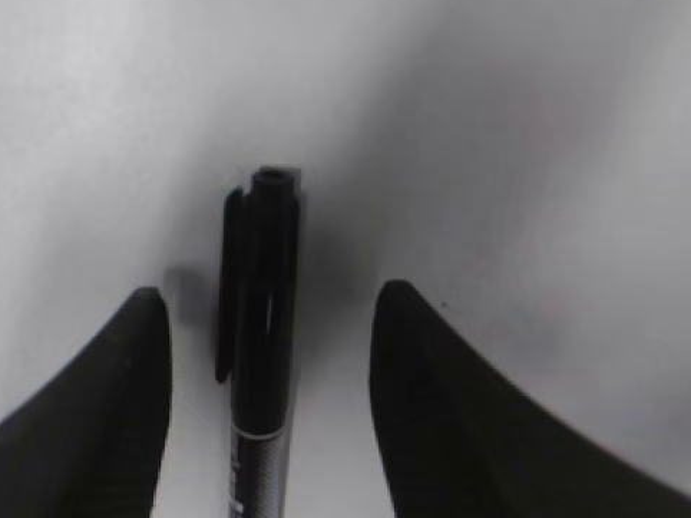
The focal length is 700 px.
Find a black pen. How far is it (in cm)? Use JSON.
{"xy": [264, 215], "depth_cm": 12.2}
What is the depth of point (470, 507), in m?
0.071
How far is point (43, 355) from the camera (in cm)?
13.9
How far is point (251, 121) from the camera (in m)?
0.123
